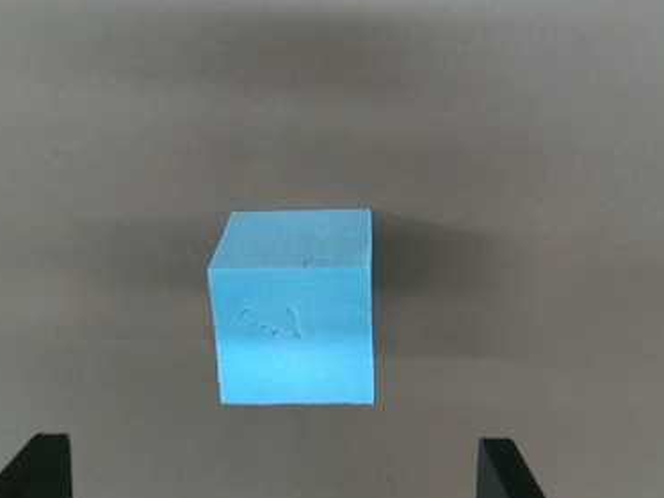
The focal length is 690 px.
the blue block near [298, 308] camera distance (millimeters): 245
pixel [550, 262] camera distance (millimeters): 309
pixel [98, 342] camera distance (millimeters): 335
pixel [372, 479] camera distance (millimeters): 364
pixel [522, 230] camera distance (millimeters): 303
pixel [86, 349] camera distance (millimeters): 337
